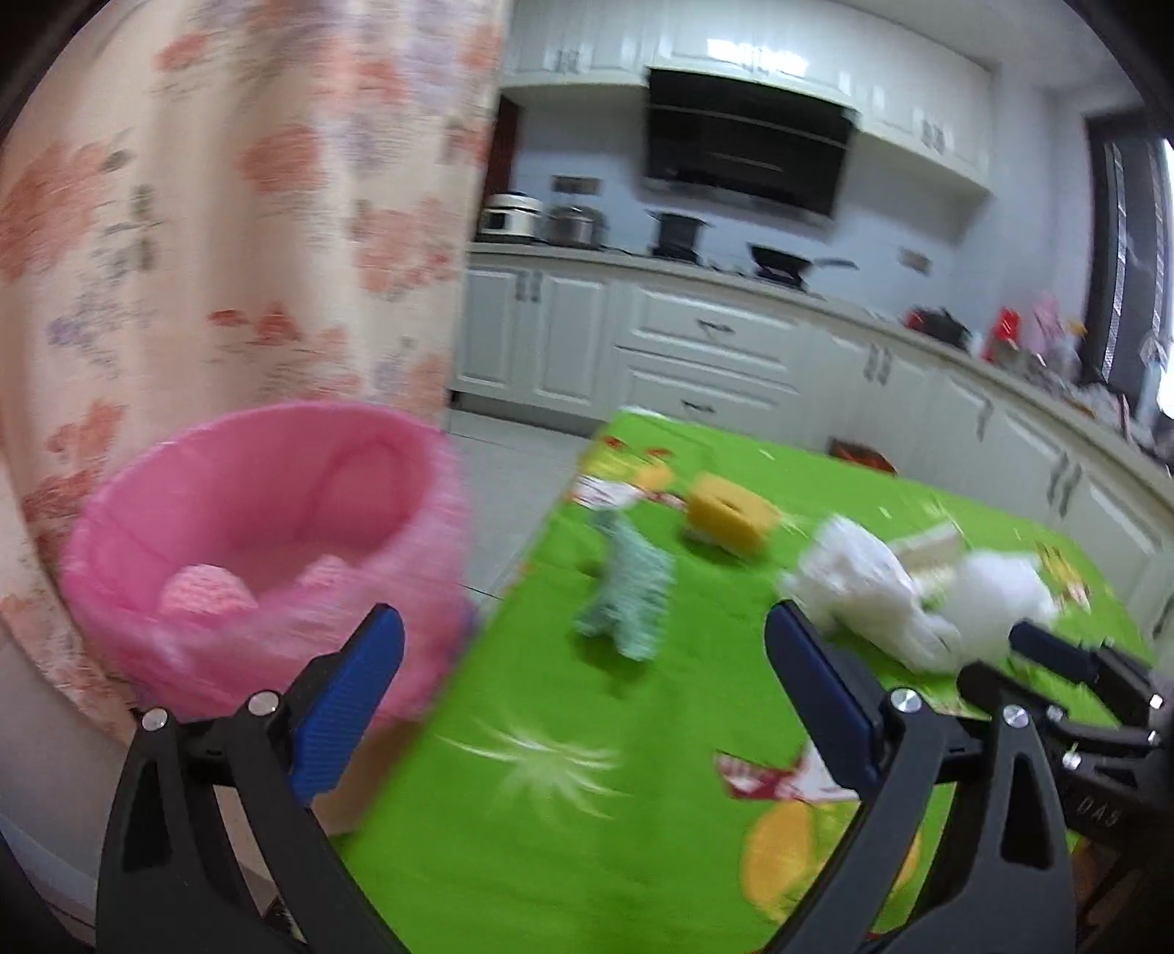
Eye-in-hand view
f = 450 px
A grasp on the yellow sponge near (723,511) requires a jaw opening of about 0.06m.
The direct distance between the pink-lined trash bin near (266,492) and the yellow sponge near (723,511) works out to 0.34m.
